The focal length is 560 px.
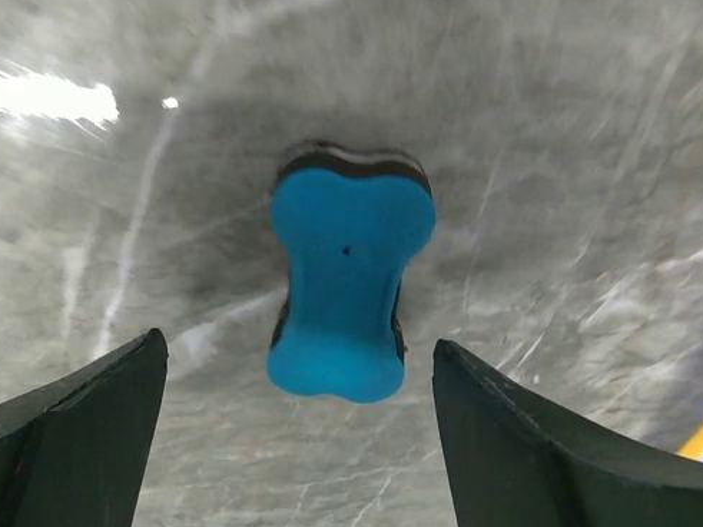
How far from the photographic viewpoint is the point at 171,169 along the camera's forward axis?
0.141 meters

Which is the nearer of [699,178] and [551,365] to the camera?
[699,178]

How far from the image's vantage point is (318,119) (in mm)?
139

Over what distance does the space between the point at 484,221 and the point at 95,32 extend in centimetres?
11.0

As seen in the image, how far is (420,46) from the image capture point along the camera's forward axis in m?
0.133

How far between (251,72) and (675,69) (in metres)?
0.105

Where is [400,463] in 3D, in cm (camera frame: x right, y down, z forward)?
(1.9, 8.0, 22.2)

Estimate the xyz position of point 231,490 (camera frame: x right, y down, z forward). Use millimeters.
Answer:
(-48, 91, 219)

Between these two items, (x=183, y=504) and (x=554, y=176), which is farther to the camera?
(x=183, y=504)

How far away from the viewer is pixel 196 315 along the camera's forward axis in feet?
0.551

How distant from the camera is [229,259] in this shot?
0.159 m

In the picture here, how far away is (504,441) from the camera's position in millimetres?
92

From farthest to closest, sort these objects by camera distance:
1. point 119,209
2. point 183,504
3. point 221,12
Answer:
point 183,504, point 119,209, point 221,12

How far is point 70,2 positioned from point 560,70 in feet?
0.373

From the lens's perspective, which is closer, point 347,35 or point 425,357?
point 347,35

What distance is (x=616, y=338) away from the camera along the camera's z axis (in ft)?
0.646

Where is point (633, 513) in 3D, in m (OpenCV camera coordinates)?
(0.027, 0.024, 0.055)

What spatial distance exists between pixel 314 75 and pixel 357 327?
0.207ft

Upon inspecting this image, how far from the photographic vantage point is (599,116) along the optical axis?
14.9 cm

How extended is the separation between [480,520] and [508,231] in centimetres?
8.7

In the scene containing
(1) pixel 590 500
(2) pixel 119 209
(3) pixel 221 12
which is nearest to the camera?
(1) pixel 590 500

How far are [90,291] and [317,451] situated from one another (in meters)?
0.104

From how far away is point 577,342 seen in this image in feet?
0.643
